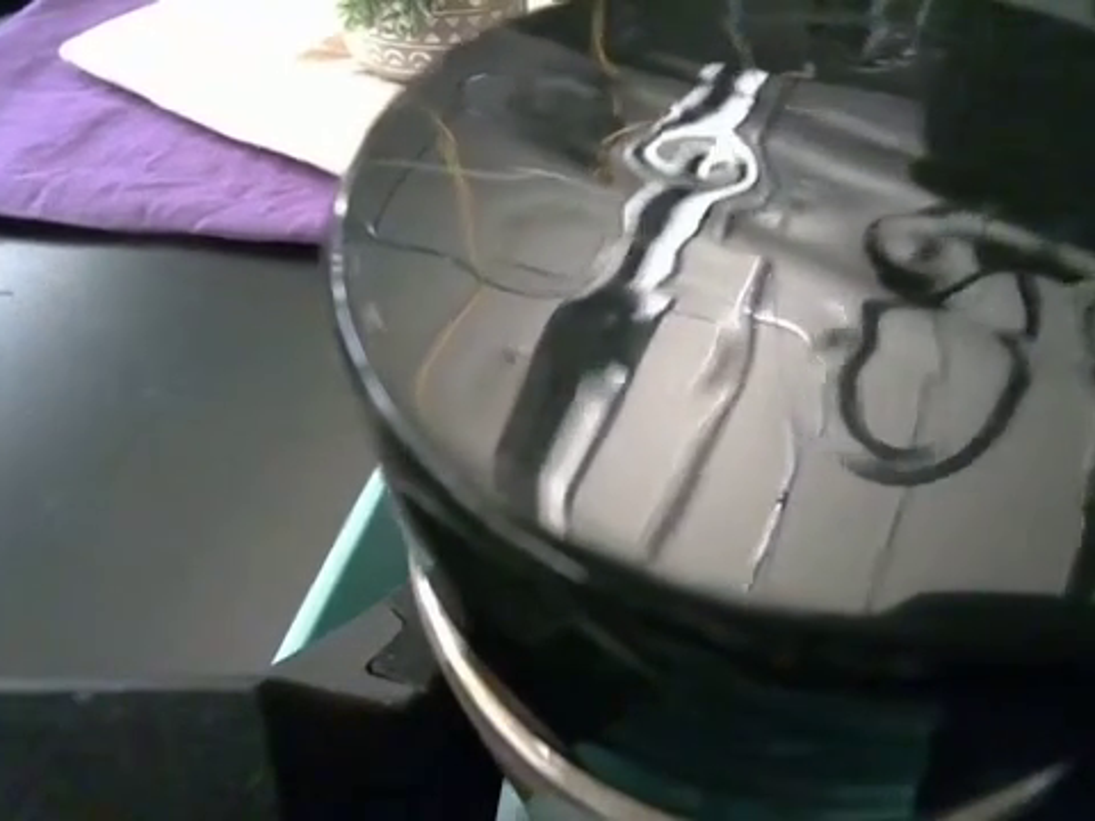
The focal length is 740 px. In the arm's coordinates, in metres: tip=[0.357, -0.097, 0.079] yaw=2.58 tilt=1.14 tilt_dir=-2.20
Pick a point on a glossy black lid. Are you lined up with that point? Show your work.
Glossy black lid: pixel (829, 327)
Going straight down, the gripper lands at: (663, 547)
Error right in the image ≈ 0.004 m
Error up in the image ≈ -0.010 m, ignoring height (the point only appears above the landing spot because of the viewpoint)
Image right, in the arm's axes = (cos(yaw), sin(yaw)) = (cos(2.58), sin(2.58)) = (-0.846, 0.533)
Image up, in the arm's axes = (-sin(yaw), cos(yaw)) = (-0.533, -0.846)
Move = error right × image right + error up × image up = 0.004 × (-0.846, 0.533) + (-0.010) × (-0.533, -0.846) = (0.002, 0.011) m
Goal = tip + move = (0.357, -0.097) + (0.002, 0.011) = (0.359, -0.086) m
Distance to move = √(0.002² + 0.011²) = 0.011 m
Lined up (within 0.02 m)? 0.011 < 0.02, so yes
